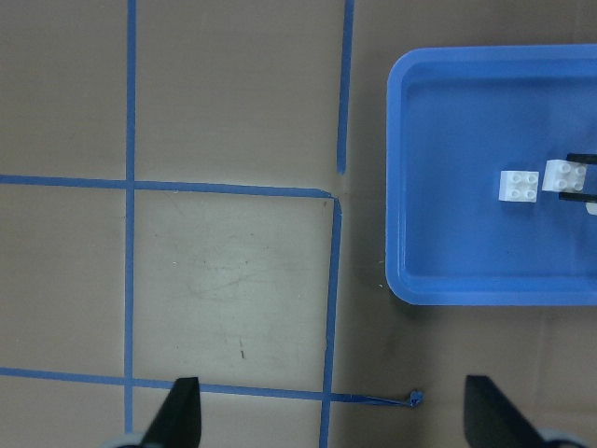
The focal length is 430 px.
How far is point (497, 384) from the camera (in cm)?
49.9
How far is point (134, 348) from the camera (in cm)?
52.3
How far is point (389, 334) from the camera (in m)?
0.50
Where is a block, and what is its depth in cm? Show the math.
Position in the image: (519, 186)
Edges: (500, 185), (537, 187)
Size in the image = √((537 - 500)² + (187 - 185)²) = 37 px
Actual size ≈ 3.8 cm
Depth = focal length × actual size / size in the image = 430 × 3.8 / 37 = 44.2 cm
